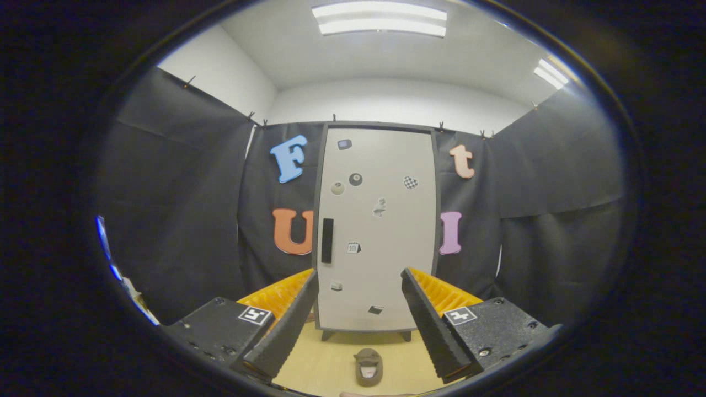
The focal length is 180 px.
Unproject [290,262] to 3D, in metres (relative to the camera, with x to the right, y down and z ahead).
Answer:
(-0.402, 0.428, 0.949)

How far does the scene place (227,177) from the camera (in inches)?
35.89

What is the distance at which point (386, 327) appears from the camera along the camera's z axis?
0.472m

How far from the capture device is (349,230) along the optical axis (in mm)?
518

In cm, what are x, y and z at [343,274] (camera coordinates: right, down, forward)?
(-4.4, 26.2, 50.0)

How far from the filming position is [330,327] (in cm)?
47.2

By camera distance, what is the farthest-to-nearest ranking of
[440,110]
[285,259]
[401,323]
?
[440,110]
[285,259]
[401,323]

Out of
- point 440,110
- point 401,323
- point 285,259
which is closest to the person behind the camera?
point 401,323

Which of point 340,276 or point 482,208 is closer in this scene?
point 340,276

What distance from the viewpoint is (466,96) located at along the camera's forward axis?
1351 mm

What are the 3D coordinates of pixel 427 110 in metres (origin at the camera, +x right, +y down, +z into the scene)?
(0.639, -0.955, 1.354)

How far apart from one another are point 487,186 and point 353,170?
1.068 m

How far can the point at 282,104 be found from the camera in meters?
1.600

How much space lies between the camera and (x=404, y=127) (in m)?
0.564

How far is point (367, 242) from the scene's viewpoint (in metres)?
0.513

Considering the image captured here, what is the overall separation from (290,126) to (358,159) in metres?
0.952

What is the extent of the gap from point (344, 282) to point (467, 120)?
1790 mm

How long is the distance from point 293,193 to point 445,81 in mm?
2263

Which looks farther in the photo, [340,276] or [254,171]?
[254,171]

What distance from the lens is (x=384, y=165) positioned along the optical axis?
0.547 m

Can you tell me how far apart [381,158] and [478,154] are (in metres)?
1.017

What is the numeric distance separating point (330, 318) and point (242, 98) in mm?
2134
